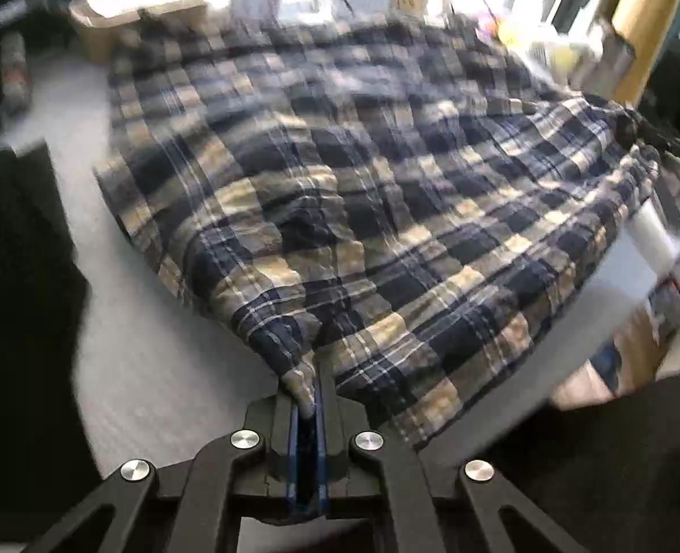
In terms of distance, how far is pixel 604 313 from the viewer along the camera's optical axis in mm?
216

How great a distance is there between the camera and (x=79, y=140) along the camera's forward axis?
0.620ft

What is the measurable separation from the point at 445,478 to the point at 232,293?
8.3cm

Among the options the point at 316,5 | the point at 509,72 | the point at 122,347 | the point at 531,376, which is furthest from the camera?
the point at 316,5

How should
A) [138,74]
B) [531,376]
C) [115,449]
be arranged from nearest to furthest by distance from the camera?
[115,449] → [531,376] → [138,74]

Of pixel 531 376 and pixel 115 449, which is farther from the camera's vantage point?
pixel 531 376

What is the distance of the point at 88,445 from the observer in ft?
0.348

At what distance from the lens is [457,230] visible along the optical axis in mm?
173

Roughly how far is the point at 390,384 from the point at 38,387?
15.1cm

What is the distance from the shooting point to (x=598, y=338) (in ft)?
0.664

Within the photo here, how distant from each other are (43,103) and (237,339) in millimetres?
290

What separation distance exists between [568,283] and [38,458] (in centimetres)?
26.8

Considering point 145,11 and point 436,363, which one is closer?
point 436,363

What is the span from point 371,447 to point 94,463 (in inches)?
4.62

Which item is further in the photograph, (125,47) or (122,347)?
(125,47)

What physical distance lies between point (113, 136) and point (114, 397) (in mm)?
172

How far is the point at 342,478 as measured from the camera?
6.6 centimetres

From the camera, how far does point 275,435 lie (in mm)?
78

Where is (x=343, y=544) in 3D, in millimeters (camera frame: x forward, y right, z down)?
(112, 4, 108)

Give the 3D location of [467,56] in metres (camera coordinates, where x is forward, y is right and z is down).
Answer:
(0.275, 0.129, -0.209)

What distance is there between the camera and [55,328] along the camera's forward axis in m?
0.125

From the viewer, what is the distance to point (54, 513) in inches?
3.26

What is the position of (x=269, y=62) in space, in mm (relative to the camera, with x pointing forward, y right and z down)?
(245, -53, -175)
